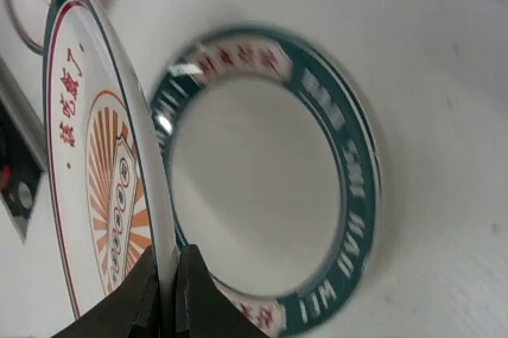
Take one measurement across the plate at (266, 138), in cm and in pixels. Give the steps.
Real span: about 16.7 cm
Edges: (241, 27), (305, 331)
Span in pixels = sqrt((305 - 241)^2 + (331 - 27)^2) = 311 px
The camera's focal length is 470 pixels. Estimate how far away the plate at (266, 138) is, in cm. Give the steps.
Distance = focal length * real span / span in pixels = 470 * 16.7 / 311 = 25.2 cm
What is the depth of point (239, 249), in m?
0.293
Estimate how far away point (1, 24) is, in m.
0.525
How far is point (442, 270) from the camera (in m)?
0.211
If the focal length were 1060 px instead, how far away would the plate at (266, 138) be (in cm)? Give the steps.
Distance = focal length * real span / span in pixels = 1060 * 16.7 / 311 = 56.9 cm
